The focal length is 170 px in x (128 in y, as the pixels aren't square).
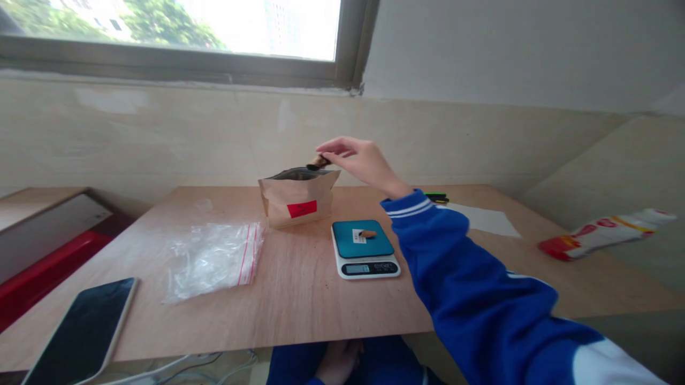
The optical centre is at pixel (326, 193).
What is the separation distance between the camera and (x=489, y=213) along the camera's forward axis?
0.556 metres

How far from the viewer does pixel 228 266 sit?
1.058ft

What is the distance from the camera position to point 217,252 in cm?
34.4

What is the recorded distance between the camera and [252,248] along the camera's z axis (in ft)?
1.225

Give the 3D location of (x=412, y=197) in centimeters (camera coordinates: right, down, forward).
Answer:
(11.0, 0.7, 21.8)

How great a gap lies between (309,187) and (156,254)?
392 millimetres

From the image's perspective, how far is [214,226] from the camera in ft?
1.256

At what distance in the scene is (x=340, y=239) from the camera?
1.351 feet

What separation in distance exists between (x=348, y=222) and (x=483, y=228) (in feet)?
1.325

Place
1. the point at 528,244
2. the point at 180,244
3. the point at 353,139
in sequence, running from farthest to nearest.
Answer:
the point at 528,244 > the point at 180,244 > the point at 353,139

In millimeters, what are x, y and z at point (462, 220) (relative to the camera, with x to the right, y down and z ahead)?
(160, 42, 203)

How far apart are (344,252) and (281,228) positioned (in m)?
0.185

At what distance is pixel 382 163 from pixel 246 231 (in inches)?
13.83

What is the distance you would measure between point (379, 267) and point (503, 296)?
21.5cm

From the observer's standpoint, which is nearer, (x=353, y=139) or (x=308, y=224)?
(x=353, y=139)

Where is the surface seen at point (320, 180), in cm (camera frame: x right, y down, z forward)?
(-1.3, -3.5, 34.7)

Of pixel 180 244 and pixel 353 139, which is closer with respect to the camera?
pixel 353 139

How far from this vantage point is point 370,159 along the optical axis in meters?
0.228

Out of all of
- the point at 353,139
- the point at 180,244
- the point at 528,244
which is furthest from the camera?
the point at 528,244

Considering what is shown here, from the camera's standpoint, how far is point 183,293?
0.935 ft

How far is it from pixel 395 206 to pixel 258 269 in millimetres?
330

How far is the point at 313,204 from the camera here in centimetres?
39.1
